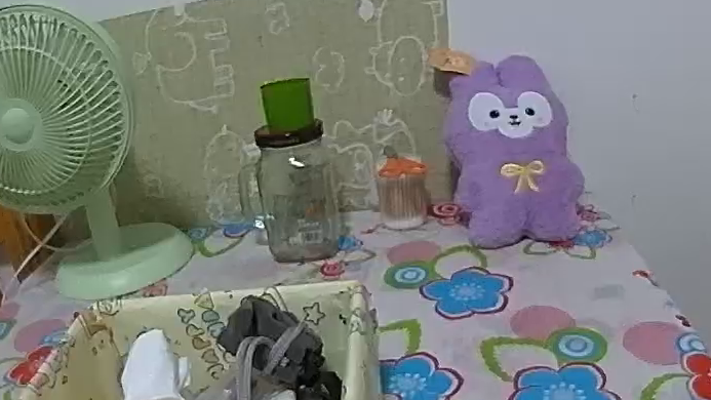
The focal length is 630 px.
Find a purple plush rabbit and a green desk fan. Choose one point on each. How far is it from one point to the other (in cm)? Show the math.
Purple plush rabbit: pixel (520, 185), depth ≈ 63.0 cm
Green desk fan: pixel (31, 92), depth ≈ 49.7 cm
Difference in the image plane ≈ 46.6 cm
Depth difference = 63.0 - 49.7 = 13.3 cm
Distance = √(difference in the image plane² + depth difference²) = √(46.6² + 13.3²) = 48.5 cm
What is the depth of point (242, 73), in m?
0.724
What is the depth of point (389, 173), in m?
0.658
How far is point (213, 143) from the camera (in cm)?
75.7
